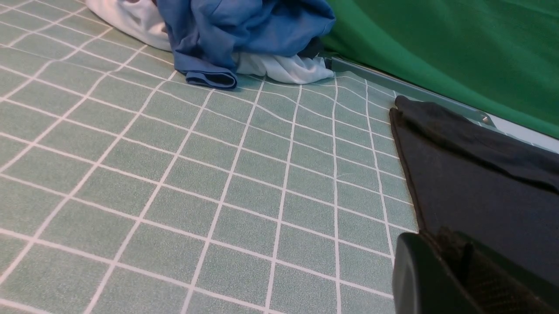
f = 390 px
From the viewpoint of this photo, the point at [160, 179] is 30.7 centimeters away.
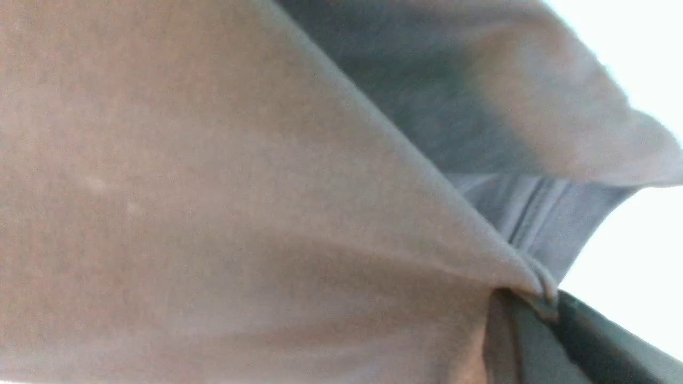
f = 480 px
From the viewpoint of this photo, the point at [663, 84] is 13.7 centimeters away.
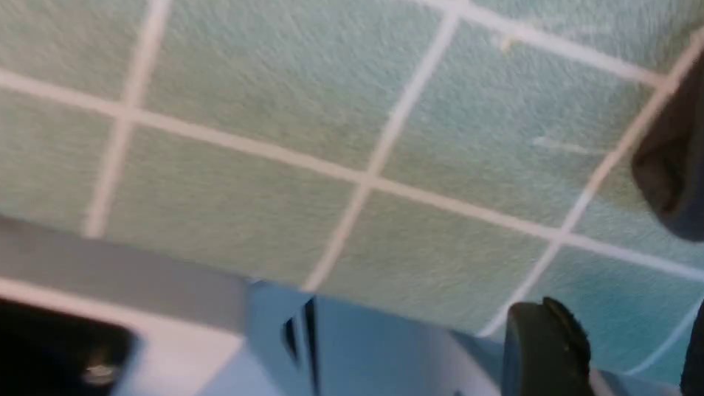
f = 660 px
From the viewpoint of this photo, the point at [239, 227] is 14.1 centimeters away.
